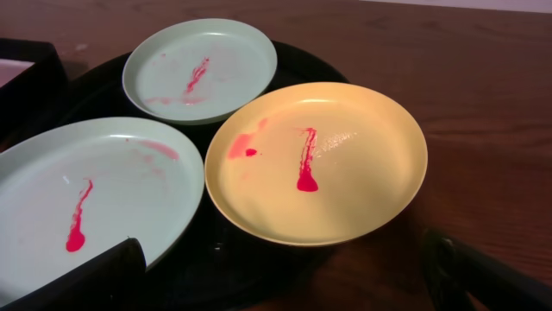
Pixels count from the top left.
Does the surface at x=162, y=228 or the surface at x=48, y=169 sit farther from the camera?
=> surface at x=48, y=169
what depth is the surface at x=450, y=107 at
Measure in cm. Number only.
=> 32.5
Distance from the surface at x=356, y=187 to the surface at x=272, y=191, in cm? Number only.
=> 7.0
